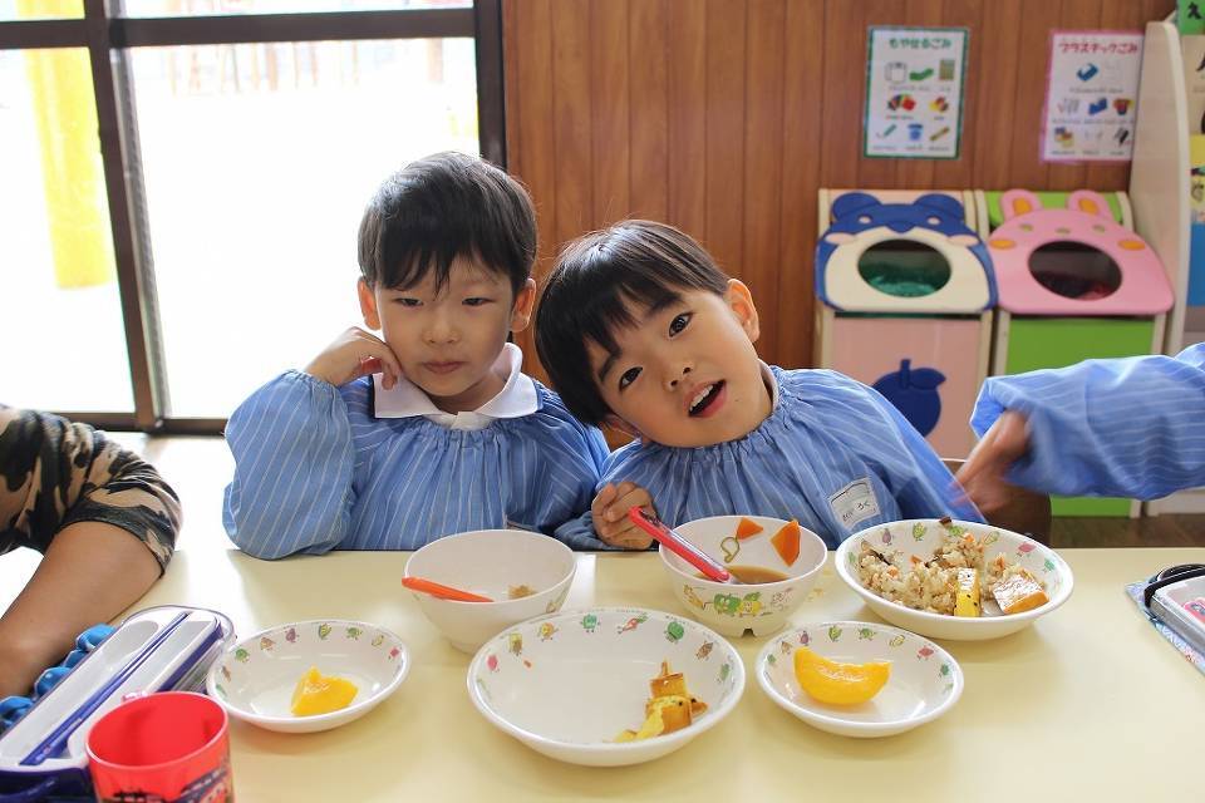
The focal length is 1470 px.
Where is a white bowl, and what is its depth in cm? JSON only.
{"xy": [599, 680], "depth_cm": 96.4}
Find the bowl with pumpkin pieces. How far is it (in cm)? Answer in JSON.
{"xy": [954, 576], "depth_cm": 104.3}
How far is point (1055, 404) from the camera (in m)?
1.19
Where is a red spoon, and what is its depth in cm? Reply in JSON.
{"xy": [679, 546], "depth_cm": 107.9}
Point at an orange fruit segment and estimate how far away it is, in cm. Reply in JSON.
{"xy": [839, 678], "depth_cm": 93.5}
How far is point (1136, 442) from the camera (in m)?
1.19
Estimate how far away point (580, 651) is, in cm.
98.3
